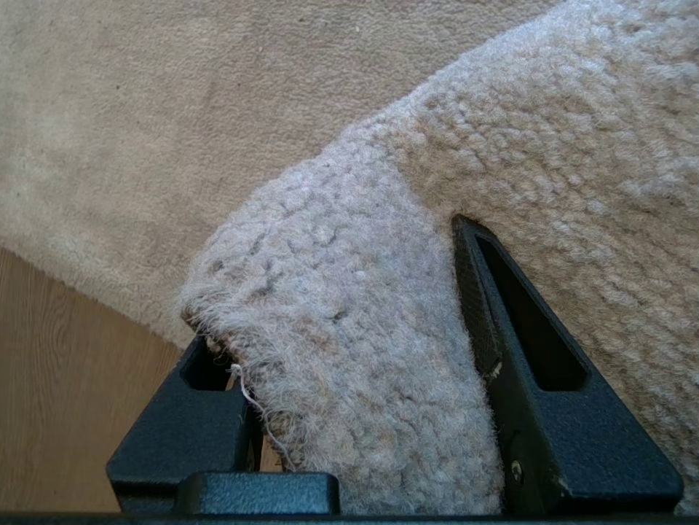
Estimate how far from the lens the spot at column 311, row 132 is.
[A] 13 in [B] 6 in [C] 3 in [D] 28 in
Answer: A
i need the depth for the spot at column 381, row 65
[A] 22 in [B] 12 in
Answer: B
Find the distance between the spot at column 311, row 132 and the spot at column 307, row 22.
[A] 5 in [B] 1 in [C] 2 in [D] 3 in
Answer: D
